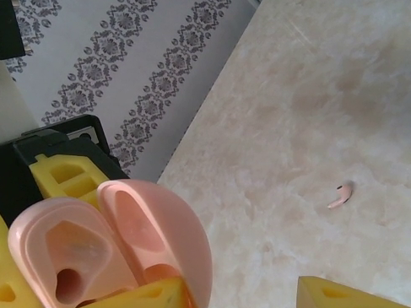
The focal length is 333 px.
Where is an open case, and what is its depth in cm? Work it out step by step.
Position in the image: (73, 257)
Edges: (8, 240), (210, 258)
Apparent size = sqrt((210 - 8)^2 + (258 - 240)^2) = 203 px
Physical size ≈ 5.0 cm
Distance from the camera = focal length * physical size / apparent size = 333 * 5.0 / 203 = 8.2 cm
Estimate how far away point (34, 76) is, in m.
0.599
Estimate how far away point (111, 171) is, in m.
0.127
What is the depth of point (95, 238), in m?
0.086
